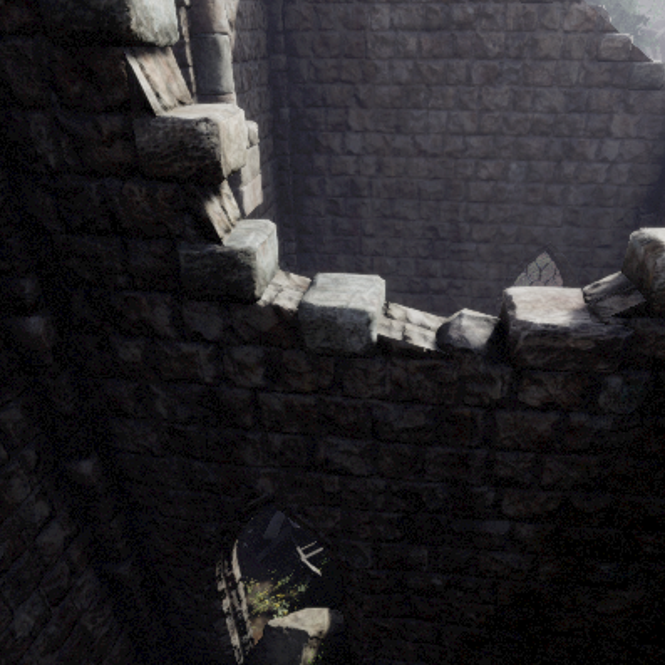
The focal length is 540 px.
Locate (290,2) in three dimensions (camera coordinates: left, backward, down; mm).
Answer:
(813, -12269, -6728)

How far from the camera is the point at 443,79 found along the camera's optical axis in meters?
12.2

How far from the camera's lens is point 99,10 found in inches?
162

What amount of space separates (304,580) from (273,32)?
36.4 ft

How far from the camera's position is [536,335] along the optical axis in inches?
175

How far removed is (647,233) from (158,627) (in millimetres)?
7700

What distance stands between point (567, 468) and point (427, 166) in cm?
946

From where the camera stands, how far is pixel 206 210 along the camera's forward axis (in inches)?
181

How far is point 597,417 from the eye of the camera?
4708 mm

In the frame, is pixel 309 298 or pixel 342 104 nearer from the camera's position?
pixel 309 298

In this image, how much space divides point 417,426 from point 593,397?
1.60m

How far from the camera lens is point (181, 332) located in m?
5.11

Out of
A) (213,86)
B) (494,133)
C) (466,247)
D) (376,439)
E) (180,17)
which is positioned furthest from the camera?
(466,247)

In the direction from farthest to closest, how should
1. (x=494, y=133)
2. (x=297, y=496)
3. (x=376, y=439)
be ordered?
1. (x=494, y=133)
2. (x=297, y=496)
3. (x=376, y=439)

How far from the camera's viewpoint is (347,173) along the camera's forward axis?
1339cm

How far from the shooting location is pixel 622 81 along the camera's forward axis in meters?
11.6

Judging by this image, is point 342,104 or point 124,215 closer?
point 124,215

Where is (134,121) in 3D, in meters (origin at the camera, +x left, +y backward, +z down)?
(1.48, -4.40, -1.55)

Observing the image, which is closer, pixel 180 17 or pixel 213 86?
pixel 180 17

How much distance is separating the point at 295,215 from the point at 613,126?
7431mm

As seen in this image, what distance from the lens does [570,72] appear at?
11753mm

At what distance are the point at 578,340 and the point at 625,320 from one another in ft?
1.28

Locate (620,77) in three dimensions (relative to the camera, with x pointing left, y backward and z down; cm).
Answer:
(-601, -1163, -516)
